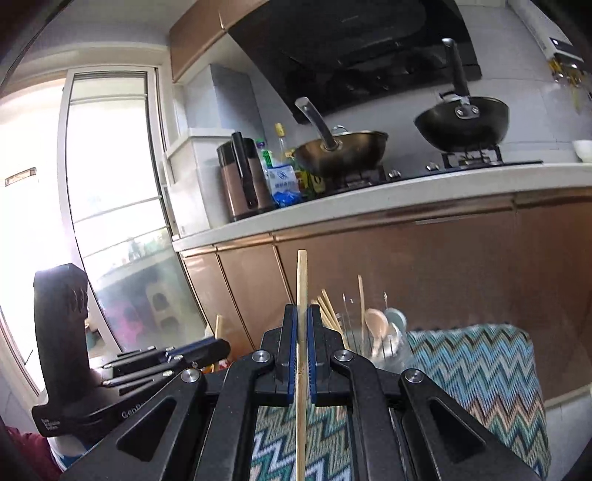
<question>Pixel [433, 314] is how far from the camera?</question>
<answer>17.0 inches</answer>
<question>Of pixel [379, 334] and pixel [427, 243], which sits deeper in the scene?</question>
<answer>pixel [427, 243]</answer>
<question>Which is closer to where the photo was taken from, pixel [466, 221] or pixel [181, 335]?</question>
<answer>pixel [466, 221]</answer>
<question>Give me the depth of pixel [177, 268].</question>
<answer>42.6 inches</answer>
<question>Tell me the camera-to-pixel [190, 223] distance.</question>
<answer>29.9 inches</answer>
